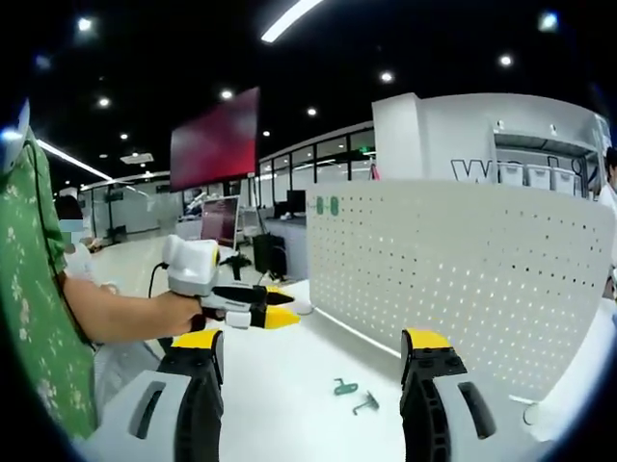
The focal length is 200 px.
Determine the distance from the point at (x=383, y=115) to the red screen located at (x=217, y=140). (Unit: meters) Roughly is fine.
2.61
Give me the range from the camera to the point at (x=470, y=256). (Unit: meters) Roughly is fine.
0.24
Between the red screen located at (x=217, y=140) and the point at (x=322, y=324), which is nearer the lens?
point at (x=322, y=324)
Between the point at (x=322, y=324) and the point at (x=470, y=256), what's the distance (meters)? Roughly is fine.
0.41
Does the point at (x=210, y=343) or the point at (x=356, y=142) sit farther from the camera?
point at (x=356, y=142)
please estimate depth for the point at (x=141, y=199)
(Unit: meters) Roughly is fine.
4.26
So how far away from us is the point at (x=395, y=359) in this picture (meters)? Roughly is fine.
0.36
